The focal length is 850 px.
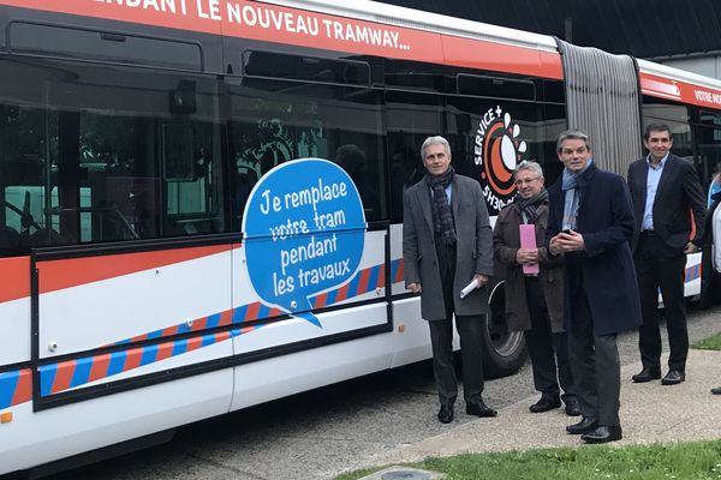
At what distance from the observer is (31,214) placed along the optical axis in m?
4.29

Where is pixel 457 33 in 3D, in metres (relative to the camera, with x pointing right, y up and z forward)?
(0.79, 1.70, 7.02)

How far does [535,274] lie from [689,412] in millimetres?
1369

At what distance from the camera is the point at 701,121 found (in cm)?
1078

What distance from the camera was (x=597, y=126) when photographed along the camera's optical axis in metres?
8.63

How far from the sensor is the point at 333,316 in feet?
18.9

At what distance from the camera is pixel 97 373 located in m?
4.48

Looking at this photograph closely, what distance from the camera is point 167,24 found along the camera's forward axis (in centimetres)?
491

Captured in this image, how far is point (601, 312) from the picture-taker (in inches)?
199

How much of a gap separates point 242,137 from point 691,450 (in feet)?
10.4

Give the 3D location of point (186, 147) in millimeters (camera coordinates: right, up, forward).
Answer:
(-1012, 543, 4984)

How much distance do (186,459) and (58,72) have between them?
8.35ft

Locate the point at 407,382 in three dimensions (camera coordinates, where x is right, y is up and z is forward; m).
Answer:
(0.41, -1.24, 7.43)

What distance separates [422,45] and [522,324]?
2.31 m

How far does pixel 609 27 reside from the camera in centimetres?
2280

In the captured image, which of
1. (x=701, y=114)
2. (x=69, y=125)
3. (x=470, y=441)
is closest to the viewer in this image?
(x=69, y=125)

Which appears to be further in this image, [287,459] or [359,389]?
[359,389]

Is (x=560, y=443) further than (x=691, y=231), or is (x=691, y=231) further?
(x=691, y=231)

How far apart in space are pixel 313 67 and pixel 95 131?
1.70m

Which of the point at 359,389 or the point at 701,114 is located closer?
the point at 359,389

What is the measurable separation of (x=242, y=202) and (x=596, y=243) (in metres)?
2.13

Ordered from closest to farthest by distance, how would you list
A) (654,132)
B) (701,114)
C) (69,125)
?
(69,125)
(654,132)
(701,114)

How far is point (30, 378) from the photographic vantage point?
4.22 m
